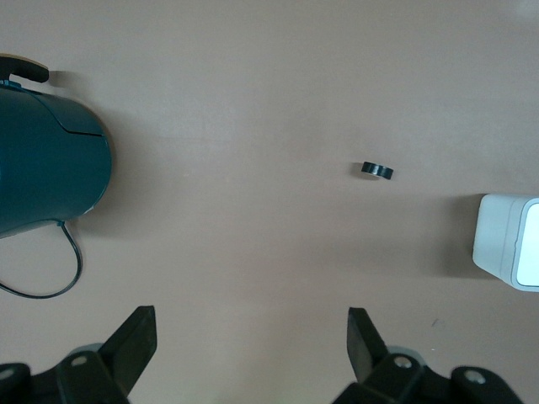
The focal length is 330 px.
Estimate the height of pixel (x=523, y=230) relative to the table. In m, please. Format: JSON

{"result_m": 0.117}

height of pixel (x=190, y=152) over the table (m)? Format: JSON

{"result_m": 0.000}

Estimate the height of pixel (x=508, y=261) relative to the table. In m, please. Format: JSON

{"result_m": 0.102}

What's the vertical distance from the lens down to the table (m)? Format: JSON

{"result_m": 0.608}

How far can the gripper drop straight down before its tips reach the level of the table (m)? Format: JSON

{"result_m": 0.455}

